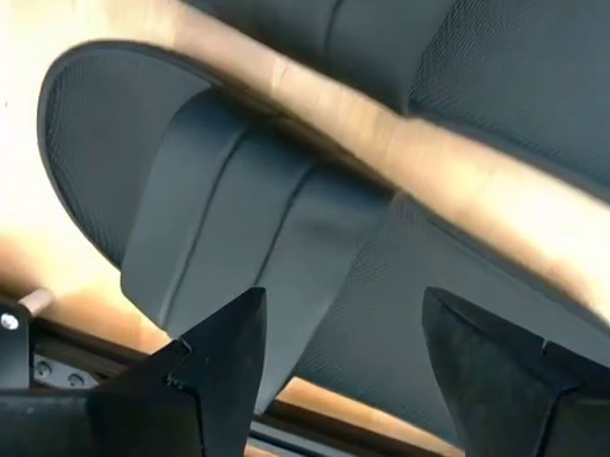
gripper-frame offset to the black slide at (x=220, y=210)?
Approximately 3.3 cm left, 1.9 cm up and 2.3 cm forward.
